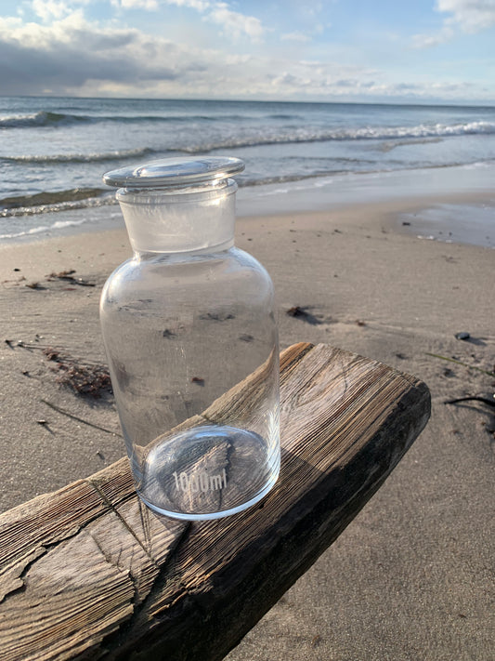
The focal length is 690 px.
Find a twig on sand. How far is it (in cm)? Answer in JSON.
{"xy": [79, 418], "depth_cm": 69.7}
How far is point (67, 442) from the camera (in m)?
0.658
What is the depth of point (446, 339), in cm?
89.8
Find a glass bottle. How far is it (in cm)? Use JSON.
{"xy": [192, 342], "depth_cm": 42.0}
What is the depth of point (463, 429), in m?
0.697
